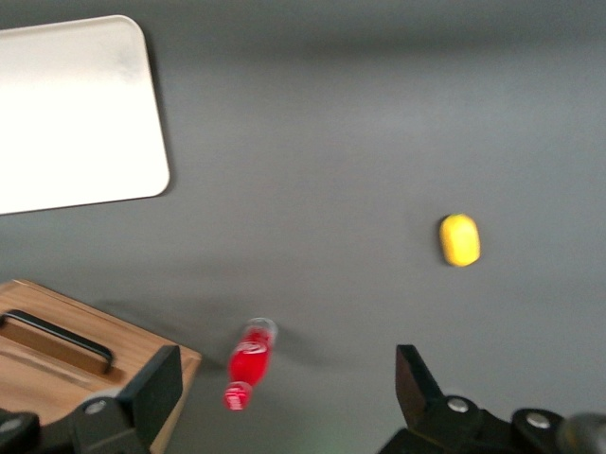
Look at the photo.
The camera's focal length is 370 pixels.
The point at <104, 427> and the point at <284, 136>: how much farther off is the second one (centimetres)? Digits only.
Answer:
47.0
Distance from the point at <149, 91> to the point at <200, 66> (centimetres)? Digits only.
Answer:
8.7
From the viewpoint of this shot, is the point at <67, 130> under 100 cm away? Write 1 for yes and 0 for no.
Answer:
1
